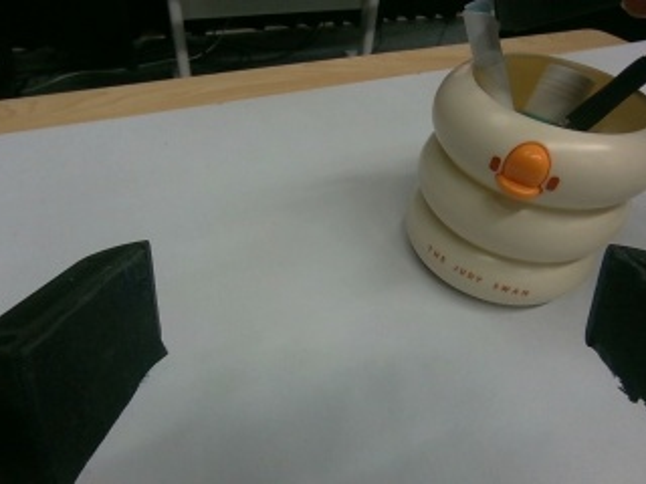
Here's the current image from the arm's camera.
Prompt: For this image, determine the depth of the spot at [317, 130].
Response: 0.342 meters

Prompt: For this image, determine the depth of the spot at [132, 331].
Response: 0.076 meters

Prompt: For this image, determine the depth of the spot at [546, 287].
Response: 0.209 meters

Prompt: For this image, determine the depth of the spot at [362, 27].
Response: 1.782 meters

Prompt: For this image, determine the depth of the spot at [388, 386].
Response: 0.193 meters

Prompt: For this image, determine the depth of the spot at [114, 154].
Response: 0.301 meters

